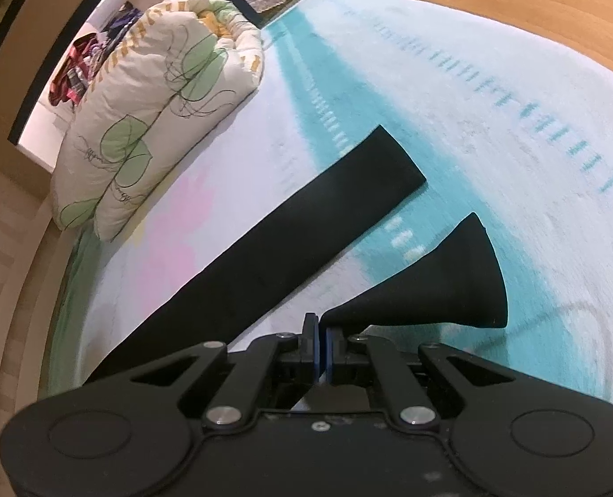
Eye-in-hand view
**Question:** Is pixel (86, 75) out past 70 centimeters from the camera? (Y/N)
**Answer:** Y

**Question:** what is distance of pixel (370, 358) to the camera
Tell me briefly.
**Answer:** Depth: 8.6 centimeters.

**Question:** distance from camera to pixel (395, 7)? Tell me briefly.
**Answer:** Its depth is about 44.8 centimeters.

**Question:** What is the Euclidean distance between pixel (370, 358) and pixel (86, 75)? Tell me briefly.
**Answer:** Straight line: 187.9 centimeters.

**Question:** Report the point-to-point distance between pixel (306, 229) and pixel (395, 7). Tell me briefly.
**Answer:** About 44.7 centimeters.

